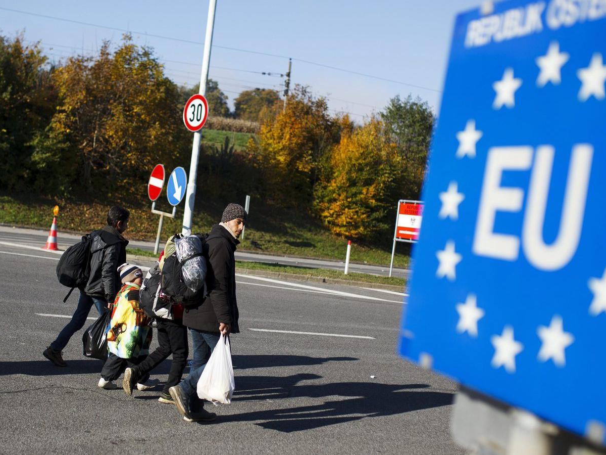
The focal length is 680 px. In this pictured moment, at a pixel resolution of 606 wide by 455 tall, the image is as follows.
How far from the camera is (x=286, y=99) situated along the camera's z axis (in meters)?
47.7

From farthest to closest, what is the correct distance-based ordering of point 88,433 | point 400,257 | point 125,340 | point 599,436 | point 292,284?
point 400,257, point 292,284, point 125,340, point 88,433, point 599,436

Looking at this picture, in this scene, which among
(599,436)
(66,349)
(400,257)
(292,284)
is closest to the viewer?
(599,436)

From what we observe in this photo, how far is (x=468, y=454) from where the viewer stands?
563 cm

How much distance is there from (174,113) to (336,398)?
3126 centimetres

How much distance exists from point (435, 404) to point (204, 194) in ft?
112

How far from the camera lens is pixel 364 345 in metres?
10.4

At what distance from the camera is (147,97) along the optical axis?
34.7 metres

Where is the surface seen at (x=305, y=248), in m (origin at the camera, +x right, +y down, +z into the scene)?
(0.15, 1.21, 38.11)

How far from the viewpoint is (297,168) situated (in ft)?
147

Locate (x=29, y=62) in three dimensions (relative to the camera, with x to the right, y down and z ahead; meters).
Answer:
(-14.79, -8.92, 35.98)

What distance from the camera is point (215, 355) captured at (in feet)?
18.2

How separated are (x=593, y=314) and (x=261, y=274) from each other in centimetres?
1779

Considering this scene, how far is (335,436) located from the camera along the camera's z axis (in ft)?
19.5

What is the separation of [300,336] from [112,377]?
4.25 m

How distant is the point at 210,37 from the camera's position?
16.0 m

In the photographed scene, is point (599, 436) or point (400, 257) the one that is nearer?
point (599, 436)

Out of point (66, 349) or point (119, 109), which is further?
point (119, 109)

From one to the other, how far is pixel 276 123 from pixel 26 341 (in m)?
38.5

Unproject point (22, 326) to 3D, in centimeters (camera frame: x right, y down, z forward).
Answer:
(-360, 128, 855)

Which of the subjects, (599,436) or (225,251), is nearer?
(599,436)

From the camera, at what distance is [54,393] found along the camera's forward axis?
6131mm

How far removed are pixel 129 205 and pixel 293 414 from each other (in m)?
30.2
